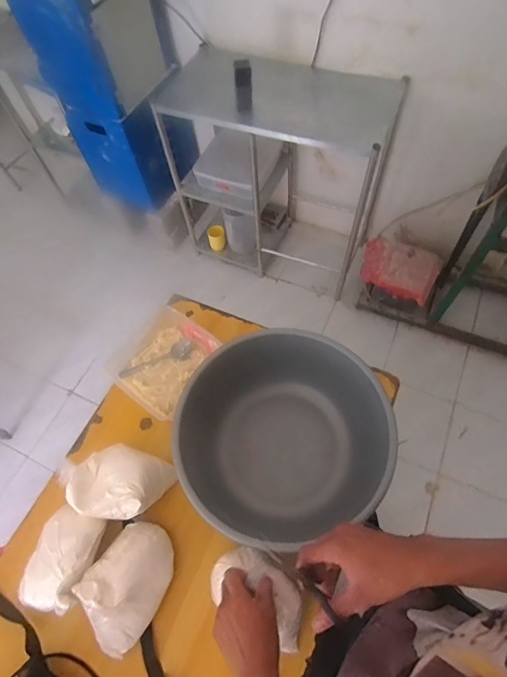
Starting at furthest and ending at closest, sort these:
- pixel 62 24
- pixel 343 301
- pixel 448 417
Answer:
1. pixel 343 301
2. pixel 448 417
3. pixel 62 24

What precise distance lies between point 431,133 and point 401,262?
1.513 ft

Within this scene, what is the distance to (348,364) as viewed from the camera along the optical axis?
709 millimetres

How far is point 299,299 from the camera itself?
185.0cm

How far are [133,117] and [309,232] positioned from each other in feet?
3.158

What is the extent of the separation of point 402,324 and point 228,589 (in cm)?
142.5

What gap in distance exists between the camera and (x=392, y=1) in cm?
107.6

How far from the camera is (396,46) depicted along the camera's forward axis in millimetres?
1167

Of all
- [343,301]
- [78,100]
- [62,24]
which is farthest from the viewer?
[343,301]

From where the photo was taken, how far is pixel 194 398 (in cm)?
78.3

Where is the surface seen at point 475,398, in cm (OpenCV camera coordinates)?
(92.2, 24.9, 159.3)

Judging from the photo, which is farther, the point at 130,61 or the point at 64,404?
the point at 64,404

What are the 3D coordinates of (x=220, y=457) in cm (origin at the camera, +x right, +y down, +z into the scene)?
(-6.5, 23.7, 76.3)

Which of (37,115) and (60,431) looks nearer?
(60,431)

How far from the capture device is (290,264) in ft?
5.890

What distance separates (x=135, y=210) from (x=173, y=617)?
1605mm

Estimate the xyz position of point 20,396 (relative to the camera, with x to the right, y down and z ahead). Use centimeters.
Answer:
(-103.7, 25.8, 170.4)

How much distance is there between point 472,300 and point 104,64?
1.657 meters

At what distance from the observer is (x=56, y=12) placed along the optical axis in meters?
1.111

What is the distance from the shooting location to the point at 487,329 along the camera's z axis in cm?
166.2

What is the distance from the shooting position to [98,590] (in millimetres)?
608

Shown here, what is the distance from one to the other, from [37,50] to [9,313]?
1.200 meters

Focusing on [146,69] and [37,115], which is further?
[37,115]
